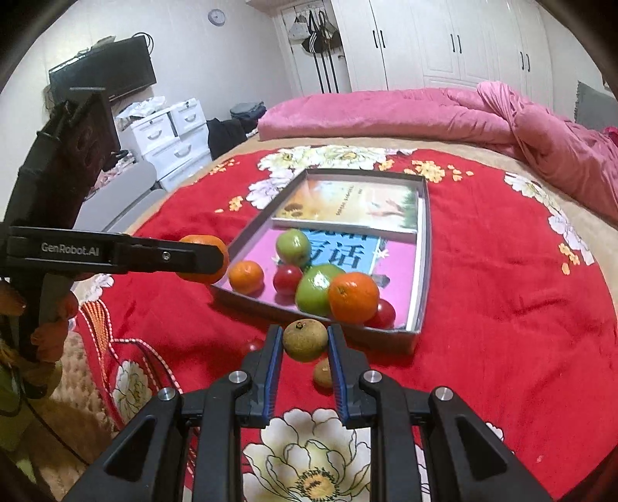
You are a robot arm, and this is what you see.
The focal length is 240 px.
Find the distance between the small brown fruit at (304,340) and the camera. [cm]
Somewhere near 10.8cm.
What distance separates the spot at (109,260) from the camera in cm?
7.9cm, roughly.
Does the spot at (471,264) sit beyond the 34cm mark from the camera? Reply YES or NO.
NO
the depth at the spot at (343,192) in cm?
The depth is 37.4cm.
